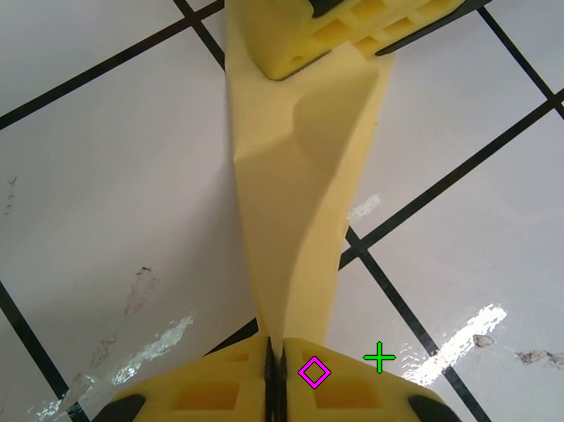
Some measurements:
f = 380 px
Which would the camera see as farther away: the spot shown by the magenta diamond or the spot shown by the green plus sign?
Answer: spot shown by the green plus sign
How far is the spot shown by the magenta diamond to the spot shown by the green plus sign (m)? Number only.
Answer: 0.062
